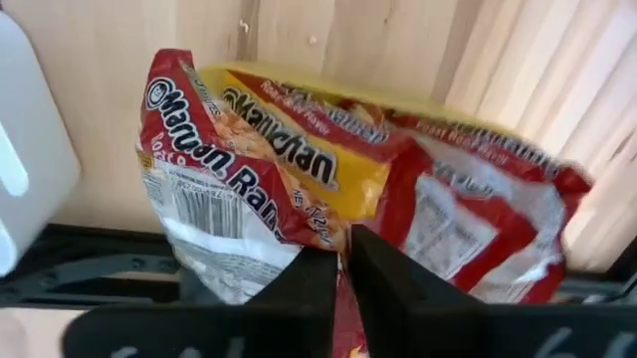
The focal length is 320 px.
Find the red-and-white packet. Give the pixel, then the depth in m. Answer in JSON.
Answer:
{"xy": [333, 237], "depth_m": 0.090}

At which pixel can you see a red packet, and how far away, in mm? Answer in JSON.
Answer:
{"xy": [230, 169], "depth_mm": 97}

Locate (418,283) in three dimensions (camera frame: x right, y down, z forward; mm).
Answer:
(21, 21, 65)

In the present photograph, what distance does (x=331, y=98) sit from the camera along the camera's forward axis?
16.9 centimetres

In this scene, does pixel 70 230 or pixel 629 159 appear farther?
pixel 629 159

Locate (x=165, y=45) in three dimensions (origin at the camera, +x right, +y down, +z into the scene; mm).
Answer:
(-92, -83, 196)

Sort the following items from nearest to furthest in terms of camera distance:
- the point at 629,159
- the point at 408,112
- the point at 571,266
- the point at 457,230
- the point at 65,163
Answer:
the point at 457,230 < the point at 408,112 < the point at 65,163 < the point at 629,159 < the point at 571,266

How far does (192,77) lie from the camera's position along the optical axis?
11.7 cm

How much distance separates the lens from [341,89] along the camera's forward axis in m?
0.192

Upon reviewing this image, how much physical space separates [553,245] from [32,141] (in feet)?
0.912

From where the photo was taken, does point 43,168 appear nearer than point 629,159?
Yes

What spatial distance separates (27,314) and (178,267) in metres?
0.151

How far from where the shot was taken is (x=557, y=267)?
0.142 metres

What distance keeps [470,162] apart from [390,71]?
9.4 centimetres

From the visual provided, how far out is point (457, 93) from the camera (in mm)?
229

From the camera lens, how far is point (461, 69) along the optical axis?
0.221 metres

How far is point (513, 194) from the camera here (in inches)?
5.70

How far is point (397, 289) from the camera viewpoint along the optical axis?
6.4cm

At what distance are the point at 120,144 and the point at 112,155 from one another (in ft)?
0.036
